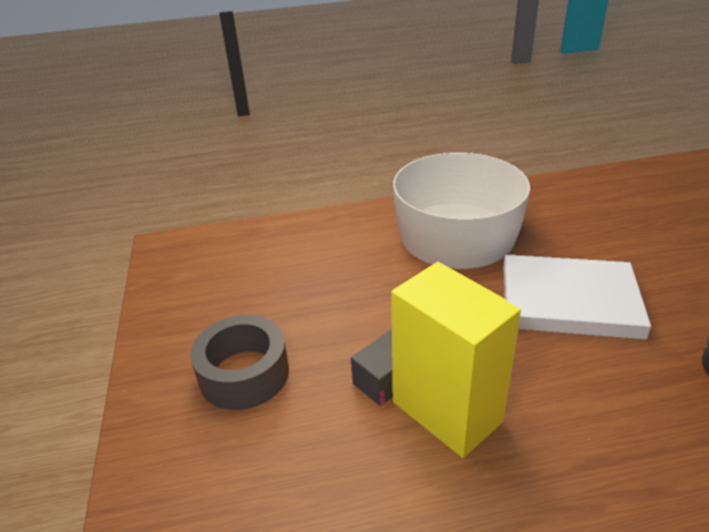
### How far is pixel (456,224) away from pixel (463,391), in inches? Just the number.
12.2

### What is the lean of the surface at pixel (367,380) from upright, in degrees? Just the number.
0

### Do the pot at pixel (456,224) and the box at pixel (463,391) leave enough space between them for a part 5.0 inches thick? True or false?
True

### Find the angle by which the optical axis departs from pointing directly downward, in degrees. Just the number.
53

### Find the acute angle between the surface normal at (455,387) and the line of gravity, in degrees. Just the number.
90

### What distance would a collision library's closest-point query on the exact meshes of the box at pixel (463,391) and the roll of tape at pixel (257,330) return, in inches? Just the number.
5.2

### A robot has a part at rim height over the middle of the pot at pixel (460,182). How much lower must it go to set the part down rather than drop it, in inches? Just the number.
3.5

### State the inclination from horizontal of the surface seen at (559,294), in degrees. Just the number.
0

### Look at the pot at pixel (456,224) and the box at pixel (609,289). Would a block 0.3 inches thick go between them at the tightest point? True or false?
True

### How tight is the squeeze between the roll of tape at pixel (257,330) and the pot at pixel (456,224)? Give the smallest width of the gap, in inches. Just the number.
10.1

